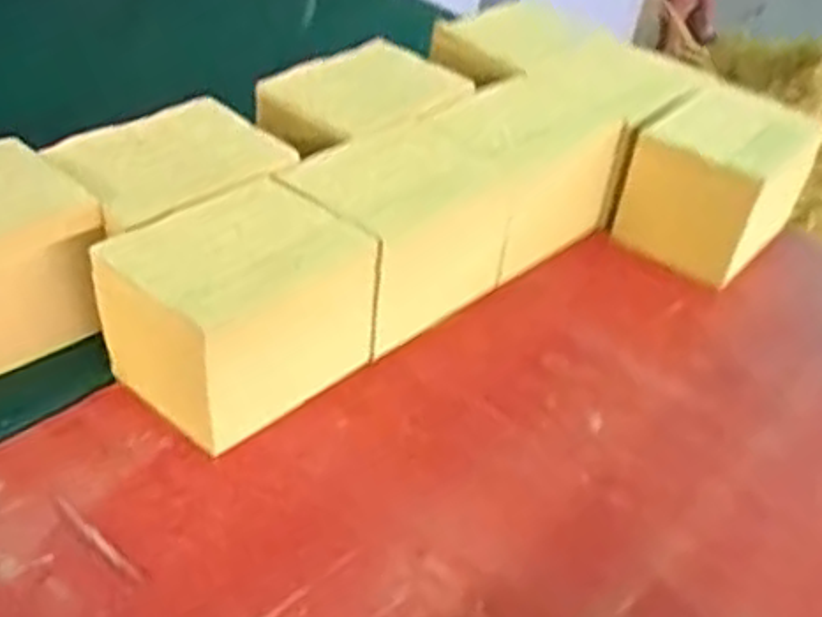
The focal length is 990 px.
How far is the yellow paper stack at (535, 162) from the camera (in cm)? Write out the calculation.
Endpoints: (504, 80), (575, 243)
Actual size ≈ 16.4 cm
Size in the image = √((575 - 504)² + (243 - 80)²) = 178 px
Depth = focal length × actual size / size in the image = 990 × 16.4 / 178 = 91.2 cm
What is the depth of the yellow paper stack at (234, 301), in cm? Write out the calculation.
Endpoints: (110, 365), (378, 257)
Actual size ≈ 21.2 cm
Size in the image = √((378 - 110)² + (365 - 257)²) = 289 px
Depth = focal length × actual size / size in the image = 990 × 21.2 / 289 = 72.6 cm
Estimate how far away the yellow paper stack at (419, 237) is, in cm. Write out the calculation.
Endpoints: (366, 137), (458, 311)
Actual size ≈ 16.3 cm
Size in the image = √((458 - 366)² + (311 - 137)²) = 197 px
Depth = focal length × actual size / size in the image = 990 × 16.3 / 197 = 81.9 cm
